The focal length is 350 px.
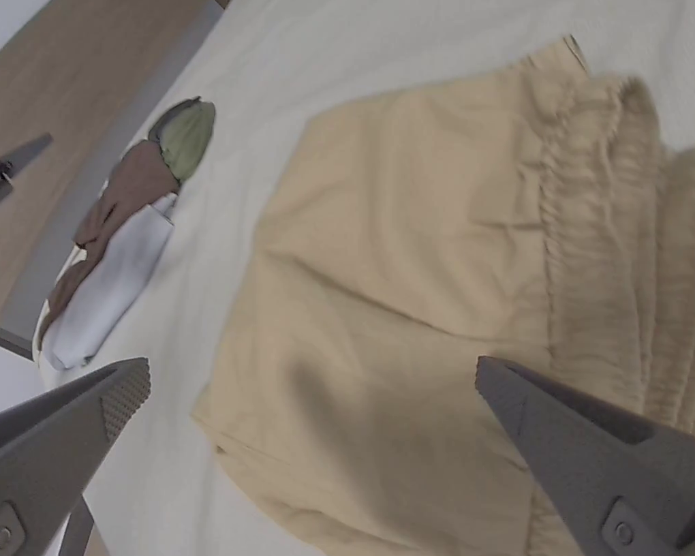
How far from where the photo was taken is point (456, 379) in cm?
13.8

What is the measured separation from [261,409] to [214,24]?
1378mm

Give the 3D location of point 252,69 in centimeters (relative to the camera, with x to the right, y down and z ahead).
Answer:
(-15.5, -33.9, 50.0)

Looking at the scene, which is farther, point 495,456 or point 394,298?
point 394,298

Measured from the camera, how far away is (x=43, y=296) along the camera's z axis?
2.456 feet

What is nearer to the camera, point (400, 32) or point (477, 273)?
point (477, 273)

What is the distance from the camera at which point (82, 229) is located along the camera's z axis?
522 millimetres

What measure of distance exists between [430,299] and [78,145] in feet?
3.414

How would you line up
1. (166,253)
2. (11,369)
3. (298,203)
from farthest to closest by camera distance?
(11,369)
(166,253)
(298,203)

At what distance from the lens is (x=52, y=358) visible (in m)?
0.442

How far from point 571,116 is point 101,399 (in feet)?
0.603

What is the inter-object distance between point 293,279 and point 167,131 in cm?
46.0

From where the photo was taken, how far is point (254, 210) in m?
0.322

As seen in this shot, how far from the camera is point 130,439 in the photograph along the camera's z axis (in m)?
0.290

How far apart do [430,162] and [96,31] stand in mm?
1168

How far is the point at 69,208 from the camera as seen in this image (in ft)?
2.544

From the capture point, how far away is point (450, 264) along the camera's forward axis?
0.159 metres

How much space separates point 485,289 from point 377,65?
0.246 m

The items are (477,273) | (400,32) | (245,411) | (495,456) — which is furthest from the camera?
(400,32)

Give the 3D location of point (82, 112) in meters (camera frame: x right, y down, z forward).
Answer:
(-0.747, -0.429, 0.751)

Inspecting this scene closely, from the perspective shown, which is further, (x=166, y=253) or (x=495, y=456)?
(x=166, y=253)

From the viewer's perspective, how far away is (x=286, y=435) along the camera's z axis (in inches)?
6.03

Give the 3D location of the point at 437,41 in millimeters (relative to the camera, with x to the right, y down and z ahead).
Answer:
(80, -191, 248)
